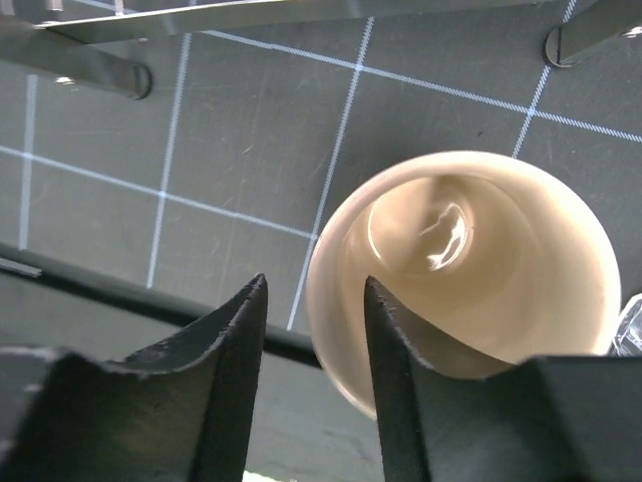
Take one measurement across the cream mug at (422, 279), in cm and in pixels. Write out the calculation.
True span ~ 8.8 cm
Endpoints: (308, 311), (603, 230)
Span in pixels = sqrt((603 - 308)**2 + (311 - 230)**2) = 306 px
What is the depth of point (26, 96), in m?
0.269
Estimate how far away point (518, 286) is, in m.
0.163
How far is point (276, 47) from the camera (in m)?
0.239
